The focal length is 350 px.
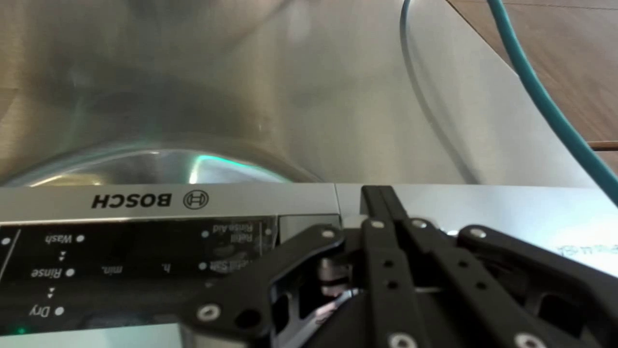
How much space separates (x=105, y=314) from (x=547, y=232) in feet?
0.70

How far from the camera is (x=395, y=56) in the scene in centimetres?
34.5

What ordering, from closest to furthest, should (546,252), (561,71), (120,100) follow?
(546,252) < (120,100) < (561,71)

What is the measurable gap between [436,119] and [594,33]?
1.078ft

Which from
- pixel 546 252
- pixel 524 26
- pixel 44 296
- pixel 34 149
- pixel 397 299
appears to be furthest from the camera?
pixel 524 26

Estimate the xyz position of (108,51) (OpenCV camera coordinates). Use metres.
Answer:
(-0.172, -0.104, 0.300)

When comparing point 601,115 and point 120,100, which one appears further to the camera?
point 601,115

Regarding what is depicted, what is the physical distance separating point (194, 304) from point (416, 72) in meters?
0.30

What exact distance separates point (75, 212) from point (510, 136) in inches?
11.30

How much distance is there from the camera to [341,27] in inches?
14.93

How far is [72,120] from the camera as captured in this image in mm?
237

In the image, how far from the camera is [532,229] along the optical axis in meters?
0.19

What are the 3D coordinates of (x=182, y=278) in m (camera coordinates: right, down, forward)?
(-0.054, 0.043, 0.149)

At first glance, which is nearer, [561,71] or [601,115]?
[601,115]

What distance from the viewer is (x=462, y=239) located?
0.12 metres

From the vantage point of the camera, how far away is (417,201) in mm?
188

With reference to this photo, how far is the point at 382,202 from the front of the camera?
0.495ft

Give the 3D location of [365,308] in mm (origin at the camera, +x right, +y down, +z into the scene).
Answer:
(13, 33, 87)

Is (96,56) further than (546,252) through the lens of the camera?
Yes

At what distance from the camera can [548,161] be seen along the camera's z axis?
0.842 feet

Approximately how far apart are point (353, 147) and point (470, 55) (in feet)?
0.67

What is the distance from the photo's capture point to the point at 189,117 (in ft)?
0.83

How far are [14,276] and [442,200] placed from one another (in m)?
0.20
